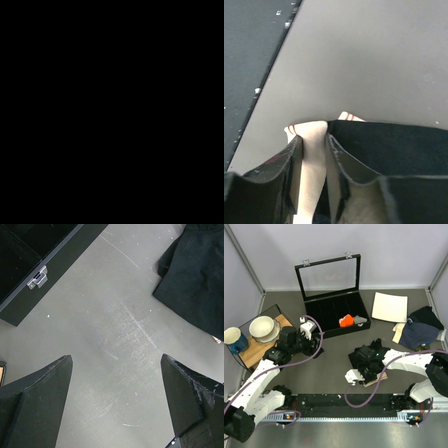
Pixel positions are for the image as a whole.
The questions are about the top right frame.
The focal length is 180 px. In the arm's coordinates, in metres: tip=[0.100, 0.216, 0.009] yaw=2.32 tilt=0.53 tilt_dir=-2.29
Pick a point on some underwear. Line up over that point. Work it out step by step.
Underwear: pixel (402, 145)
Where the gripper would land: (314, 138)
Error right in the image ≈ 0.070 m
Error up in the image ≈ -0.002 m
Image right, in the arm's axes = (cos(yaw), sin(yaw)) = (cos(2.32), sin(2.32)) = (-0.681, 0.732)
Image up, in the arm's axes = (-sin(yaw), cos(yaw)) = (-0.732, -0.681)
Move = error right · image right + error up · image up = 0.070 · (-0.681, 0.732) + (-0.002) · (-0.732, -0.681) = (-0.046, 0.053) m
New position = tip + move = (0.100, 0.216) + (-0.046, 0.053) = (0.054, 0.269) m
Length of the move = √((-0.046)² + 0.053²) = 0.070 m
Already lined up (within 0.02 m)? 0.070 ≥ 0.02, so no
